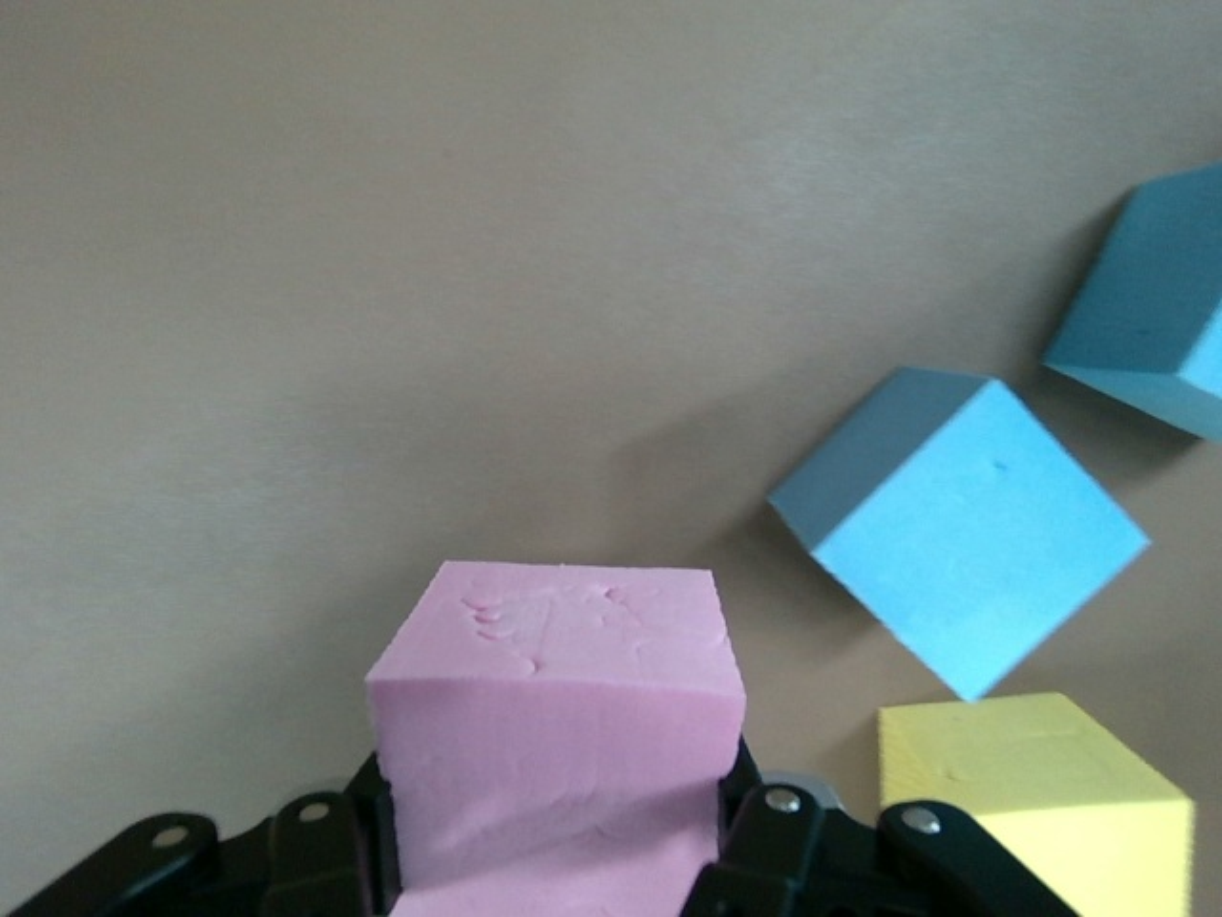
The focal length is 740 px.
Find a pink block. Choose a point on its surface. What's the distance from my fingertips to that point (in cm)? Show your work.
Where the fingertips would meet: at (567, 730), depth ≈ 16.4 cm
Pink block: at (558, 705), depth ≈ 12.2 cm
Forward = object depth - fingertip depth = 12.2 - 16.4 = -4.2 cm
Right of the fingertips ≈ 0.1 cm
Down from the fingertips ≈ -1.9 cm
Total distance = sqrt(forward^2 + right^2 + down^2) = sqrt((-4.2)^2 + 0.1^2 + (-1.9)^2) = 4.6 cm
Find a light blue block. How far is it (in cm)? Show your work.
Pixel: (948, 511)
Edge pixels: (853, 415), (1061, 623)
Size in the image = sqrt((1061 - 853)^2 + (623 - 415)^2) = 294 px
Real size ≈ 7.9 cm
Distance from the camera = focal length * real size / size in the image = 740 * 7.9 / 294 = 19.9 cm
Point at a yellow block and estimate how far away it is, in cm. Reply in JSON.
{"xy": [1096, 822], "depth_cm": 20.1}
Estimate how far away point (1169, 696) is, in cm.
25.3
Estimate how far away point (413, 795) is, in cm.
12.3
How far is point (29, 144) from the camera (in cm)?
22.2
